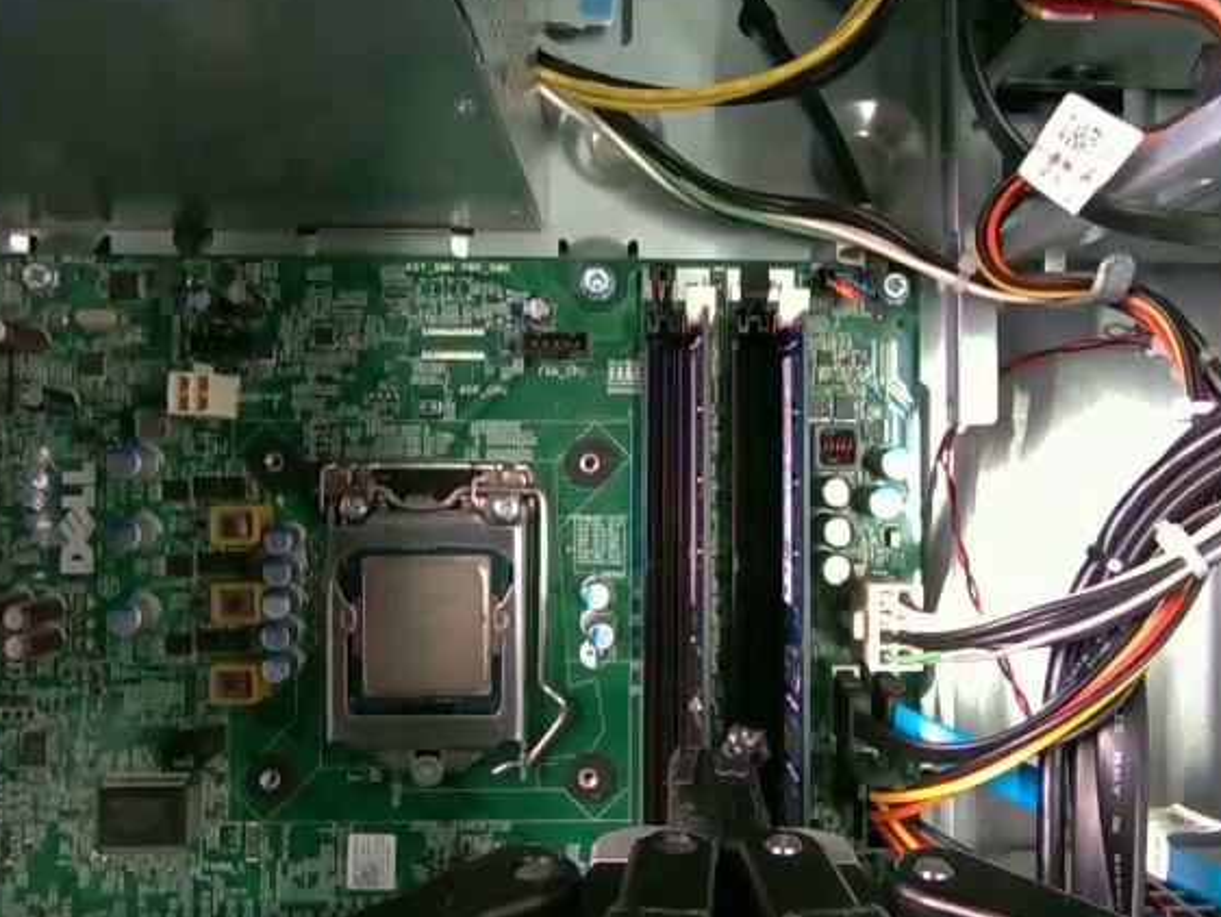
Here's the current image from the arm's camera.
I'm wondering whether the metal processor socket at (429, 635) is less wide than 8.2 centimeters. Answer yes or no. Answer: Yes
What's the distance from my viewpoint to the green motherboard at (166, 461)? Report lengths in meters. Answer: 0.204 meters
